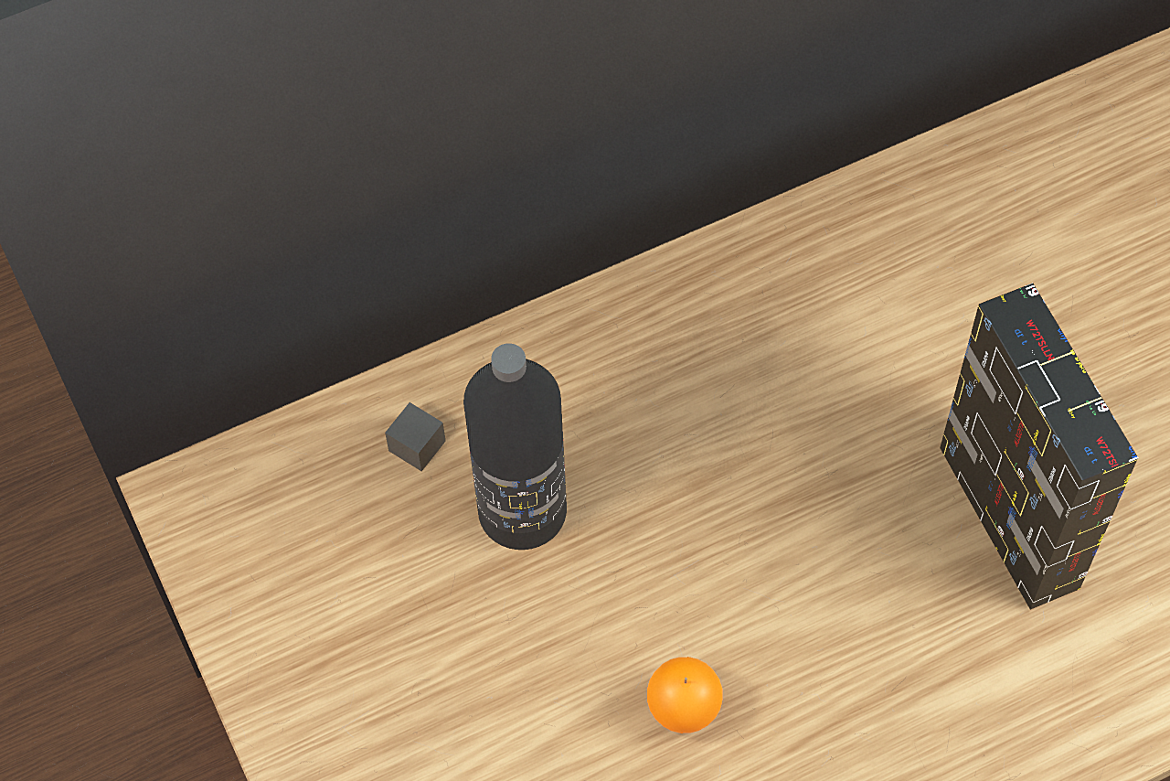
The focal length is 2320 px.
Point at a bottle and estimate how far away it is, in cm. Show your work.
Position in the image: (516, 449)
Edges: (470, 449), (563, 443)
Size in pixels = sqrt((563 - 470)^2 + (449 - 443)^2) = 93 px
Real size: about 8.5 cm
Distance from the camera = focal length * real size / size in pixels = 2320 * 8.5 / 93 = 212.0 cm
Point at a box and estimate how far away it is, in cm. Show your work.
Position in the image: (1035, 446)
Edges: (971, 332), (1095, 553)
Size in pixels = sqrt((1095 - 971)^2 + (553 - 332)^2) = 253 px
Real size: about 24.1 cm
Distance from the camera = focal length * real size / size in pixels = 2320 * 24.1 / 253 = 221.0 cm
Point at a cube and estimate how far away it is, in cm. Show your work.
Position in the image: (415, 436)
Edges: (395, 420), (435, 452)
Size in pixels = sqrt((435 - 395)^2 + (452 - 420)^2) = 51 px
Real size: about 5.1 cm
Distance from the camera = focal length * real size / size in pixels = 2320 * 5.1 / 51 = 232.0 cm
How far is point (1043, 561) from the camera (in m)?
2.146
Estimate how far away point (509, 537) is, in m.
2.248
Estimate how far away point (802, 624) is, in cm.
223.0
